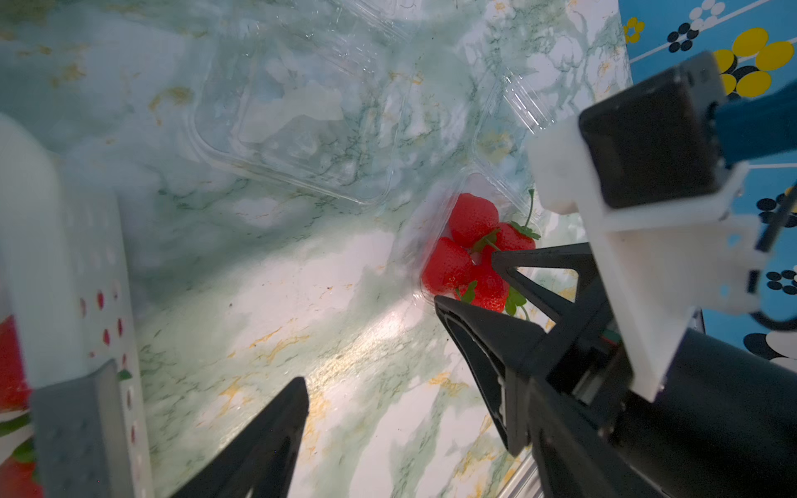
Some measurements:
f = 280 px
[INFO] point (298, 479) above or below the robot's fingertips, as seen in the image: below
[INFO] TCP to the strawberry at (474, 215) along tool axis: 13 cm
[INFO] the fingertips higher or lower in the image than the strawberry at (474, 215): lower
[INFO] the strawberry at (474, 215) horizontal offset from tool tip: right: 5 cm
